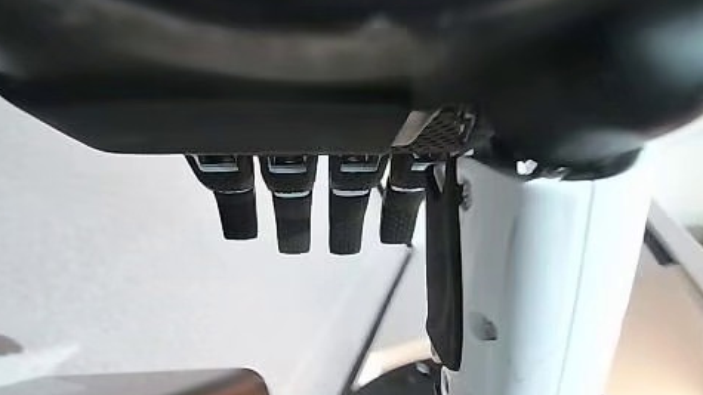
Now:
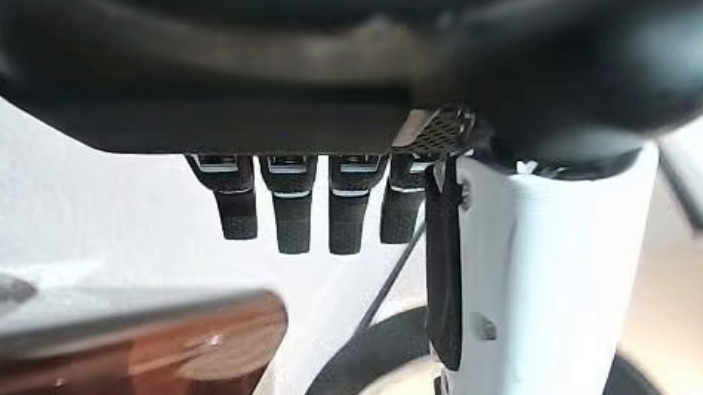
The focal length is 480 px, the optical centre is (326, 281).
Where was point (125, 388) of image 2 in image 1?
out of view
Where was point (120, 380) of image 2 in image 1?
out of view
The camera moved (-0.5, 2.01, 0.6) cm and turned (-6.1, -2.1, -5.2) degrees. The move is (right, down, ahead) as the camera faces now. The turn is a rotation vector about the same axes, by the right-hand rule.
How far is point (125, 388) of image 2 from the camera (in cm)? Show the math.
Same point in image 1: out of view, so can't triangulate
Depth ≈ 30.8 cm
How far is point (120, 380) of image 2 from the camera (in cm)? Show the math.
Same point in image 1: out of view, so can't triangulate
Depth ≈ 30.2 cm
